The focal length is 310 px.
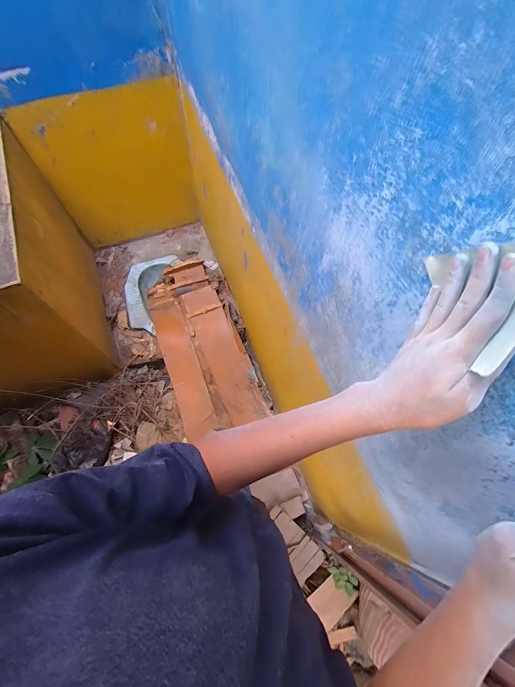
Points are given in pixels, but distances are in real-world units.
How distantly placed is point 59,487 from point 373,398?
26.6 centimetres

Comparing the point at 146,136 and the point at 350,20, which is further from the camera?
the point at 146,136

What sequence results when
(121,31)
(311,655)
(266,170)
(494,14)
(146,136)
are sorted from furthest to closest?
(146,136) > (121,31) > (266,170) > (311,655) > (494,14)

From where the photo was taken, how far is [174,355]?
1494 millimetres

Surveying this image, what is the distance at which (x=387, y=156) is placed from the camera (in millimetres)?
326

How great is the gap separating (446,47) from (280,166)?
1.193 ft

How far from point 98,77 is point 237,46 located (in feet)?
2.482

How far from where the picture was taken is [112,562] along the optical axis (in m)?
0.202

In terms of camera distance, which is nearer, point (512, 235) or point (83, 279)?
point (512, 235)

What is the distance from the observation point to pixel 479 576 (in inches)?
11.68

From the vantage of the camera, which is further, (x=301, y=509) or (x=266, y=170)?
(x=301, y=509)

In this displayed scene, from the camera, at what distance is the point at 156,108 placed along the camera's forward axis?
3.988ft

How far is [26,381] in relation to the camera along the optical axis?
1348 mm

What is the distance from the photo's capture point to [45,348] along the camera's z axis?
1233 mm

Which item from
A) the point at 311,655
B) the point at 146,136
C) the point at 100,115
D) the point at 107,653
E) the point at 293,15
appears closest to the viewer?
the point at 107,653

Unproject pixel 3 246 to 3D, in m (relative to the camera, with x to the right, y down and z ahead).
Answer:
(-0.663, -0.252, 0.817)

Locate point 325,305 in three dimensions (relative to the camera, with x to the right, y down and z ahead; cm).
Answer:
(12.7, -7.2, 58.6)

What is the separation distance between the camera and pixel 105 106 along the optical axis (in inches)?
45.44

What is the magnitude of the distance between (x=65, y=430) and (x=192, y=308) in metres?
0.782

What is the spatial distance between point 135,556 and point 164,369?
136.0 centimetres

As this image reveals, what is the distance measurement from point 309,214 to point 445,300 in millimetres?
311

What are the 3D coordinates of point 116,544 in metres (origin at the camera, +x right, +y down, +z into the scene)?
(-0.098, 0.140, 0.218)

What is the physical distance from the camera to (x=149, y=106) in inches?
47.23
